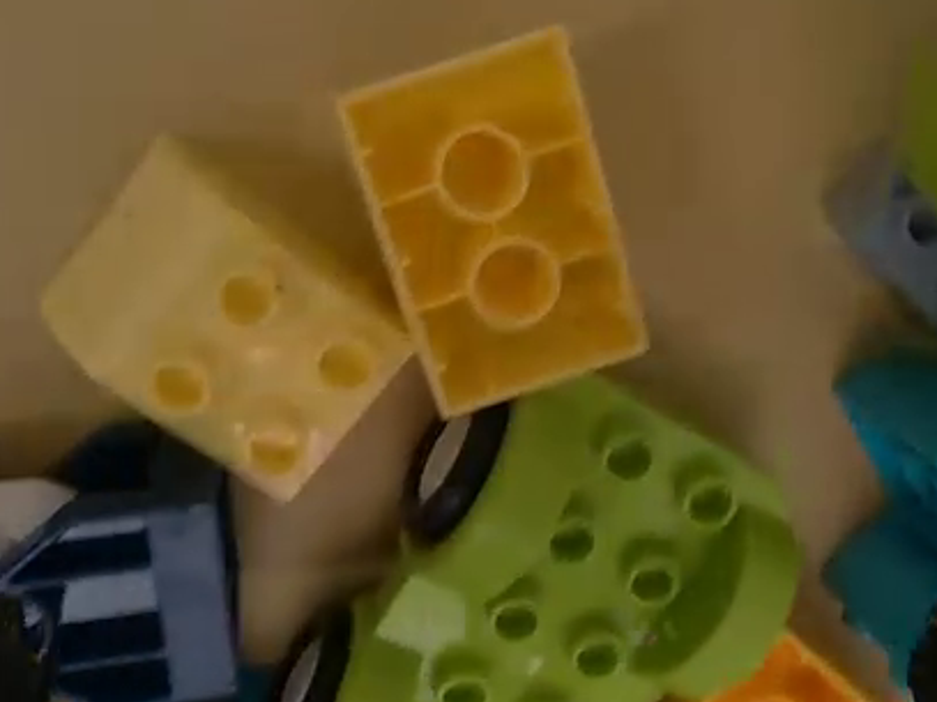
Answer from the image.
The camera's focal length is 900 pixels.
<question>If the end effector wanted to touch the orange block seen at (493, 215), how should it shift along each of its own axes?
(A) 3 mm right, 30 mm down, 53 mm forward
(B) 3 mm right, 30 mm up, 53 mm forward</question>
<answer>B</answer>
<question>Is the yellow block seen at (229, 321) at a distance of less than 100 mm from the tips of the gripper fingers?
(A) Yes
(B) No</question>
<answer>A</answer>
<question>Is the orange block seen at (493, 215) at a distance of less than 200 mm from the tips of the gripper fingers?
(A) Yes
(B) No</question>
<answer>A</answer>
